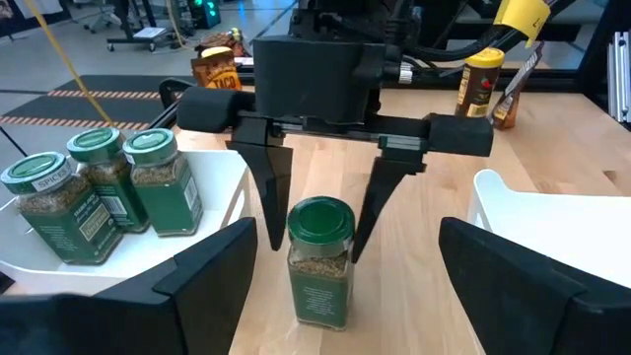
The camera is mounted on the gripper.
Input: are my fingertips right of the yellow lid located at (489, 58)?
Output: no
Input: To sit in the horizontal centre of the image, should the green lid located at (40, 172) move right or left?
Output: right
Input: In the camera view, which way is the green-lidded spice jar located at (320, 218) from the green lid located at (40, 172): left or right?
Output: right
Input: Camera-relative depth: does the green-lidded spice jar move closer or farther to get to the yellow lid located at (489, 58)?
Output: farther
